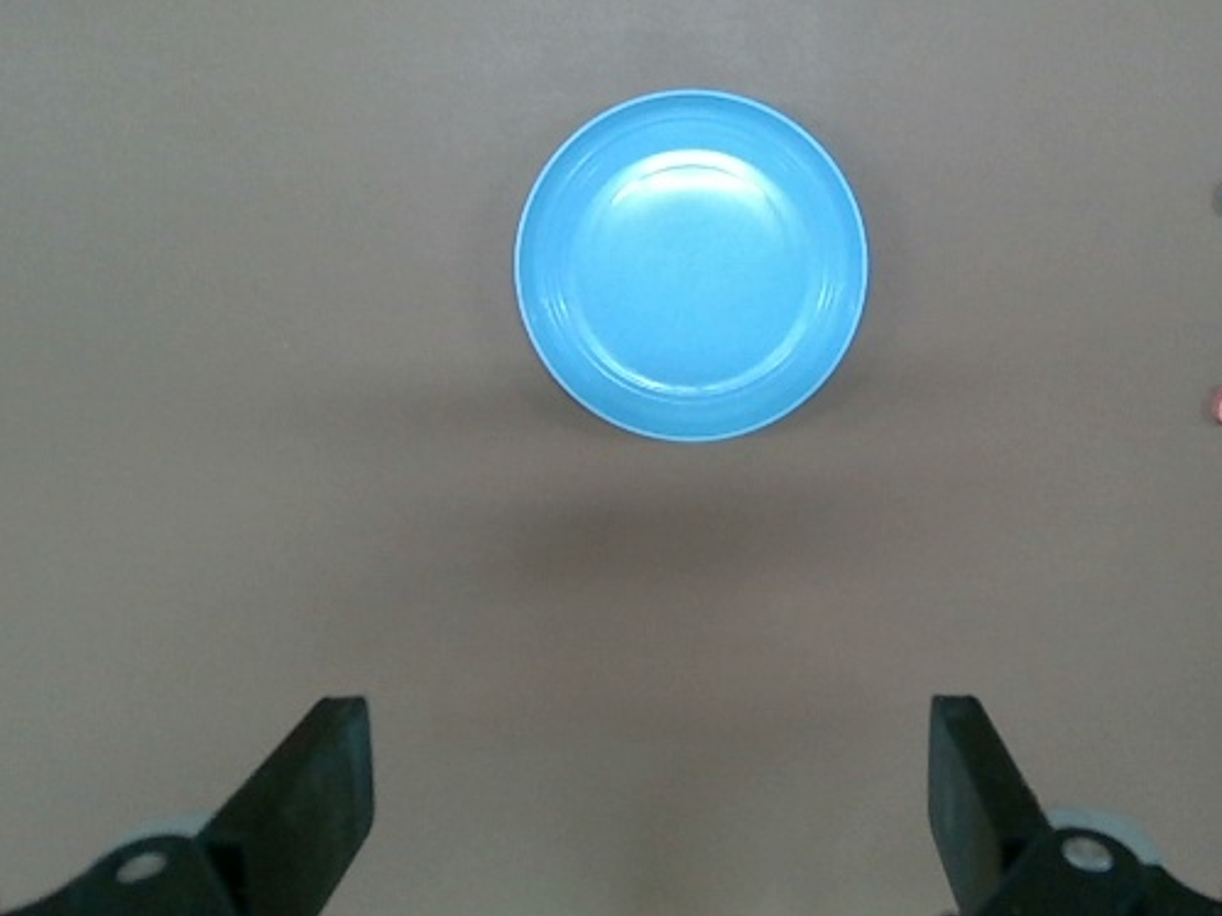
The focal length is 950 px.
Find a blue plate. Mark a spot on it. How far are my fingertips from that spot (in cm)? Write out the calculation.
Where the fingertips would meet: at (653, 717), depth ~ 16.4 cm
Blue plate: at (691, 265), depth ~ 55.3 cm
Ahead = object depth - fingertip depth = 55.3 - 16.4 = 38.9 cm
Right of the fingertips ~ -0.2 cm
Down from the fingertips ~ -11.6 cm
Distance = sqrt(ahead**2 + right**2 + down**2) = sqrt(38.9**2 + (-0.2)**2 + (-11.6)**2) = 40.6 cm
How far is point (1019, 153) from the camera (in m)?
0.555
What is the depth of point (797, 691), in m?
0.606
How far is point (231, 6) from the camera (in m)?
0.521
